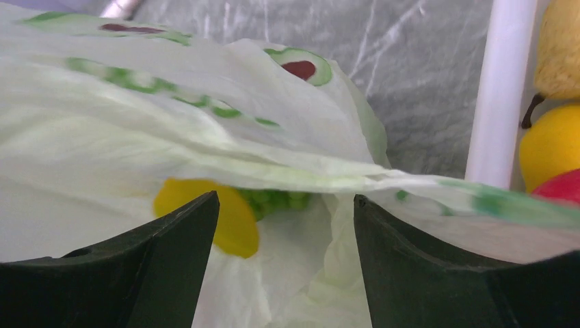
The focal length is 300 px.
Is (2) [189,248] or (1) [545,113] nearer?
(2) [189,248]

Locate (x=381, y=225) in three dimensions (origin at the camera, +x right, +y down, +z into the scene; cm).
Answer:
(2.9, 2.1, 10.0)

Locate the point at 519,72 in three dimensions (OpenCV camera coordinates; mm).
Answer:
(83, -33, 109)

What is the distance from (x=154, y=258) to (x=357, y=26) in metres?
0.299

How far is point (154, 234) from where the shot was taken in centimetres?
9.0

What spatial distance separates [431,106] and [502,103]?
0.155 meters

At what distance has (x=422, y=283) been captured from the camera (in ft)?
0.220

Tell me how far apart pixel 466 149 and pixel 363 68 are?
0.123 meters

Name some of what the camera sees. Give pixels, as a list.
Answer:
- yellow fruit [228, 219]
- bag [171, 137]

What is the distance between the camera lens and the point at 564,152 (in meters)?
0.152

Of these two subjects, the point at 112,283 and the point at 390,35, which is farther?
the point at 390,35

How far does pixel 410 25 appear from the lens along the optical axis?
27.8 centimetres

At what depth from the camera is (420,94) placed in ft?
0.859

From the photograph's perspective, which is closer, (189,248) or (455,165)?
(189,248)

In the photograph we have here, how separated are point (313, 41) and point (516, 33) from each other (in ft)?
0.811

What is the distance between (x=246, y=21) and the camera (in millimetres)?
396

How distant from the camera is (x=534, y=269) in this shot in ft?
0.131

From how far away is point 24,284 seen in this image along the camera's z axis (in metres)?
0.046
